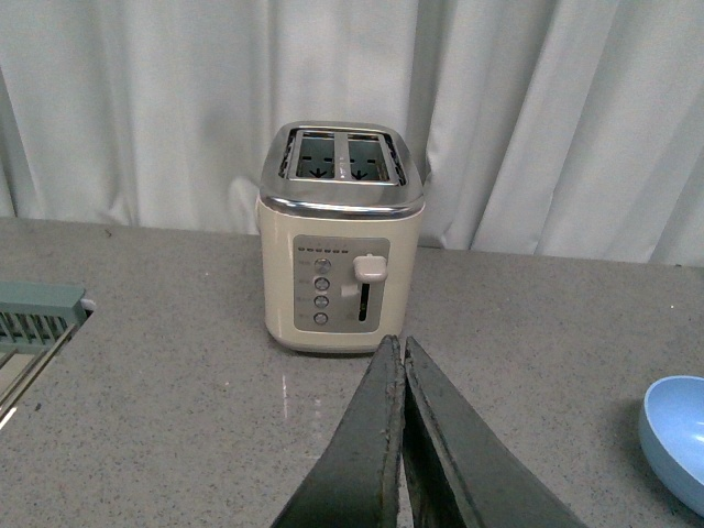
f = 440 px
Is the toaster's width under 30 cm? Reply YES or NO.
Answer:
YES
